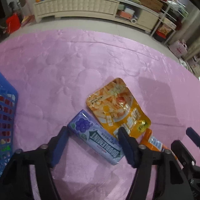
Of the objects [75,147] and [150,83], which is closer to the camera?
[75,147]

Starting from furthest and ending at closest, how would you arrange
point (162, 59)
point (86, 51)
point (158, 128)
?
point (162, 59)
point (86, 51)
point (158, 128)

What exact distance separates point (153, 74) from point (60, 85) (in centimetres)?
18.6

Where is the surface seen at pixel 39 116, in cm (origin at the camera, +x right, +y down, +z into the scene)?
(-8.8, 2.4, 11.5)

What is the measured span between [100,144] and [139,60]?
0.604 feet

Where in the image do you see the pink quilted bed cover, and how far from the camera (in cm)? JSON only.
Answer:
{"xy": [76, 69], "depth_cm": 14.8}

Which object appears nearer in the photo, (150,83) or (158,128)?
(158,128)

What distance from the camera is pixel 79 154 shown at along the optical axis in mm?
110

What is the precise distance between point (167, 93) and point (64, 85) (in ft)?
0.677

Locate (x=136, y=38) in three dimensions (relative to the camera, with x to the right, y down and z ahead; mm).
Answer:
(473, -766, 934)

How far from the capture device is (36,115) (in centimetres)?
11.4

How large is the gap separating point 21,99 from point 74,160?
0.127 meters

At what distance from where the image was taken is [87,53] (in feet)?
0.535

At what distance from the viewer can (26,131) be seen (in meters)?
0.104

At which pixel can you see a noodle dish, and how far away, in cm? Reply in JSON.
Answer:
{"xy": [116, 107], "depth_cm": 13.4}

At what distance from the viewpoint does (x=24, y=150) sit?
0.093 meters

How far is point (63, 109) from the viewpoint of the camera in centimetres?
12.5

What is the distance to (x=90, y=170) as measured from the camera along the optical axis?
104 millimetres

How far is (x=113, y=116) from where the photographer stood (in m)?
0.130
